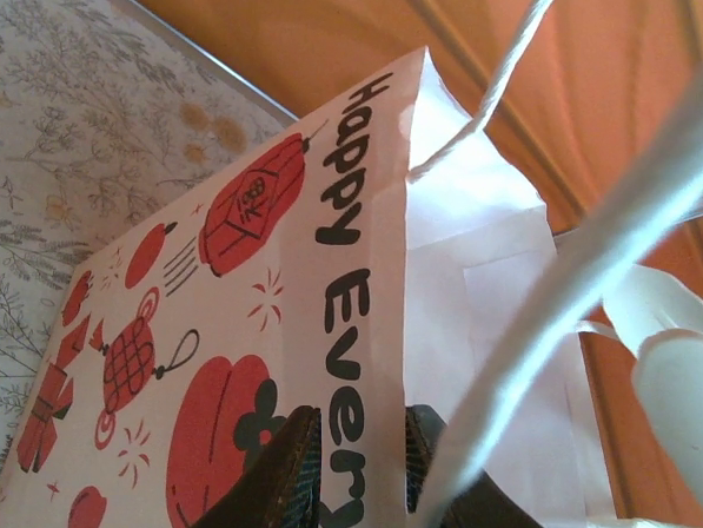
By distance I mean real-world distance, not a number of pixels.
the spot at x=285, y=292 → the spot at x=598, y=517 length: 14.2 cm
shallower of the spot at x=114, y=212 and the spot at x=422, y=328: the spot at x=422, y=328
Euclidean distance the spot at x=585, y=435 to the spot at x=614, y=448: 65.7 cm
excess range of the spot at x=309, y=100 relative to the spot at x=585, y=435: 38.1 cm
farther item, the spot at x=285, y=292 vs the spot at x=598, y=517: the spot at x=598, y=517
the spot at x=614, y=448 z-depth: 70.9 cm
